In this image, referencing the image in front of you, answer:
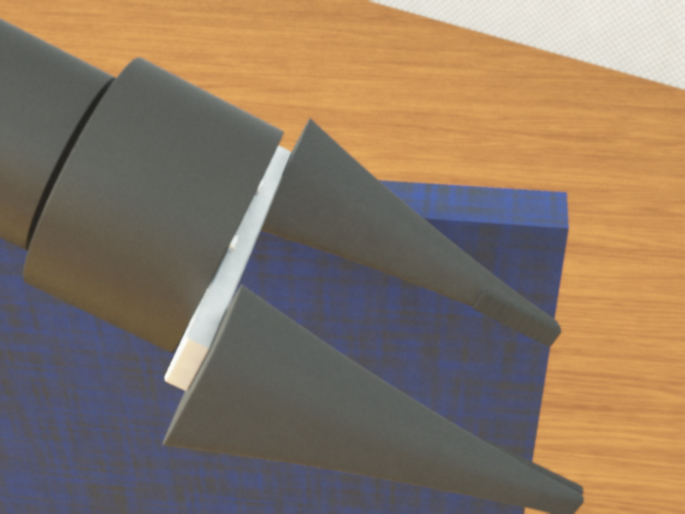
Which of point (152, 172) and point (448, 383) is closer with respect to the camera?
point (152, 172)

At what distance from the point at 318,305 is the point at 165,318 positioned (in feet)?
0.407

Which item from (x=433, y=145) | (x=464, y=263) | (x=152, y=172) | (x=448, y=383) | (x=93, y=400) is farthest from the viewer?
(x=433, y=145)

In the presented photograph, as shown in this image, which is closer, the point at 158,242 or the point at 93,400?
the point at 158,242

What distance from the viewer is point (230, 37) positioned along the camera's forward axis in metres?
2.542

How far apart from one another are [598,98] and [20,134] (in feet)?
7.120

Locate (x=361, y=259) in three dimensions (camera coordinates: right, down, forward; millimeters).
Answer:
(6, 1, 315)

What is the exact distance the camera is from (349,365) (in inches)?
9.13

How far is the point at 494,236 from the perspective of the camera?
33.8 centimetres

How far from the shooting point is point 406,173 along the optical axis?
2.077 meters

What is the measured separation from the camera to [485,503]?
426 millimetres

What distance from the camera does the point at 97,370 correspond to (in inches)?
15.98

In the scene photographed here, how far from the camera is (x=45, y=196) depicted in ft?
0.804

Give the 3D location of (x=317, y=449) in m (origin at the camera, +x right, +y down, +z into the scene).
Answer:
(-0.006, 0.042, 0.225)

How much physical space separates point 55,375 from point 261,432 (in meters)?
0.214

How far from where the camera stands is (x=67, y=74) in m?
0.251

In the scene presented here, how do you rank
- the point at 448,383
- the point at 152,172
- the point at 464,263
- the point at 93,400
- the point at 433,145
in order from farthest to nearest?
1. the point at 433,145
2. the point at 93,400
3. the point at 448,383
4. the point at 464,263
5. the point at 152,172

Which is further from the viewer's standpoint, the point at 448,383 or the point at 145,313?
the point at 448,383

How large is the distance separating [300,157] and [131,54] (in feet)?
7.485

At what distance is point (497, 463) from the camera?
0.786ft

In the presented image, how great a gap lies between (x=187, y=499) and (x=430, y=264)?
19.8 cm

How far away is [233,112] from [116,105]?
3.1 centimetres

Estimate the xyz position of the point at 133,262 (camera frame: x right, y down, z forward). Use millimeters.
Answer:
(-49, 1, 241)
